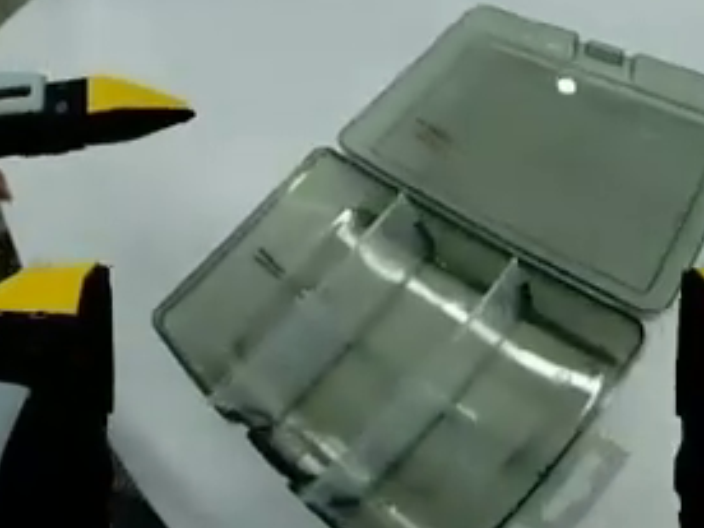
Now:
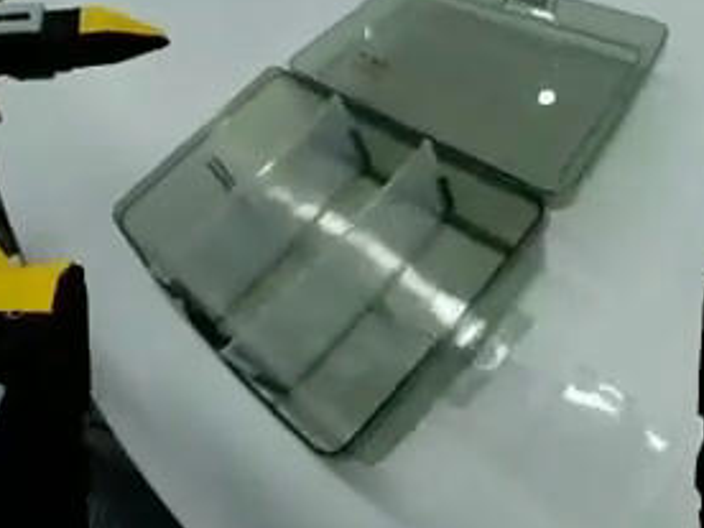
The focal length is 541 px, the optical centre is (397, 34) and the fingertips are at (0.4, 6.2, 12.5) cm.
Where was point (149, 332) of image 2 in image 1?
[214, 463]
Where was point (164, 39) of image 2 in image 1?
[188, 111]
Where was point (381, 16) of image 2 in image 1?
[438, 72]
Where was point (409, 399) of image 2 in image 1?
out of view
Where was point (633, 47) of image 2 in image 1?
out of view
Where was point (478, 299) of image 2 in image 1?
[577, 433]
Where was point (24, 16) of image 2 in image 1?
[23, 91]
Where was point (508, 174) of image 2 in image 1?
[603, 290]
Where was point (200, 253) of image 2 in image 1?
[258, 366]
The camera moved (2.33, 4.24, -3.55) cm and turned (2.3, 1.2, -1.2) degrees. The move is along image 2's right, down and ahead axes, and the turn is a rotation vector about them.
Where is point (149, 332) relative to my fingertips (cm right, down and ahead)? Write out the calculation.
Match in image 1: (214, 463)
Lens distortion: too large to triangulate
Depth ~ 21.6 cm
Right of the camera ~ -12.2 cm
Down from the camera ~ 14.7 cm
Offset = (right, down, depth) - fingertips = (-12.2, 14.7, 21.6) - (0.4, 6.2, 12.5) = (-12.6, 8.5, 9.1) cm
Between the fingers? no
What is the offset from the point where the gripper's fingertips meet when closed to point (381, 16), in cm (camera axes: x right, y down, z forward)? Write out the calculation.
Match in image 1: (438, 72)
Lens distortion: small
Corrected for the turn = (438, 72) rotated by (-2.3, -1.2, 1.2) degrees = (426, 95)
Shift in y = 95 - 16 = 79 px
Pixels from centre = 95 - 34 = 61 px
Depth = (focal length * move down - pixels from centre * move ahead) / shift = (541 * 4.24 - 61 * (-3.55)) / 79 = (2293.84 - (-216.55)) / 79 = 2510.39 / 79 = 31.8 cm
Right of the camera = (x - centre x) * depth / focal length = (381 - 397) * 31.8 / 541 = -0.9 cm
Down from the camera = (y - centre y) * depth / focal length = (16 - 34) * 31.8 / 541 = -1.1 cm
Offset = (right, down, depth) - fingertips = (-0.9, -1.1, 31.8) - (0.4, 6.2, 12.5) = (-1.3, -7.3, 19.3) cm
Between the fingers? no
